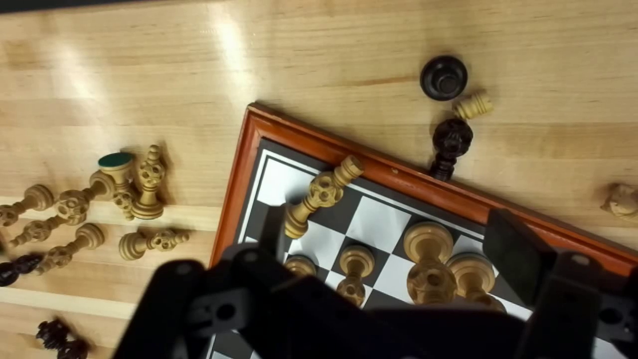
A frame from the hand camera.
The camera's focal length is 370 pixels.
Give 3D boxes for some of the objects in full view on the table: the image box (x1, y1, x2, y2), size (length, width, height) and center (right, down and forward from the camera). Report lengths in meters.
1. dark wooden chess piece: [430, 118, 473, 181], [0.045, 0.024, 0.023], [0.092, -0.023, 0.265] m

